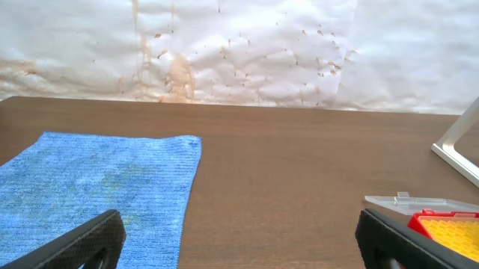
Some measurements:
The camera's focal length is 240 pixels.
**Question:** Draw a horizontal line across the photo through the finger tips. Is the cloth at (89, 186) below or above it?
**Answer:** above

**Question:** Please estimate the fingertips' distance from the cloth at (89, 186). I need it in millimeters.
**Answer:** approx. 320 mm

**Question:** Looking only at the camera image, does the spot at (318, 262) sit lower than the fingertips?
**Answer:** yes

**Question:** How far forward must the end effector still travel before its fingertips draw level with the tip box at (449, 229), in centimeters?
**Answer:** approx. 13.5 cm

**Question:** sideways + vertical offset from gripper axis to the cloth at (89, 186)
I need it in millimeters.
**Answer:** 217 mm to the left, 142 mm down

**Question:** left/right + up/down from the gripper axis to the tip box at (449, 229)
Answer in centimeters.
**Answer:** 22.7 cm to the right, 13.6 cm down

